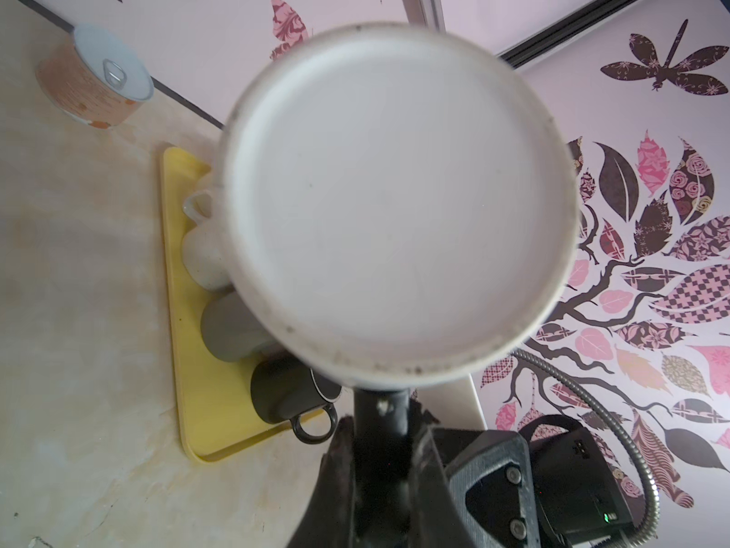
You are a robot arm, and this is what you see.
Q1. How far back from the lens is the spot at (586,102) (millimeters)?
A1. 626 millimeters

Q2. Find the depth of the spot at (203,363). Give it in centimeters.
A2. 37.0 centimeters

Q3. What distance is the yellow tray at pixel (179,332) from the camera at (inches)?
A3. 14.0 inches

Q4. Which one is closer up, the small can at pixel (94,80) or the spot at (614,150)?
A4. the small can at pixel (94,80)

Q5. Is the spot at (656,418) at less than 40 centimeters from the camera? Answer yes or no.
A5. no

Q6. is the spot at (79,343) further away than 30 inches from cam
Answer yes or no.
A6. no

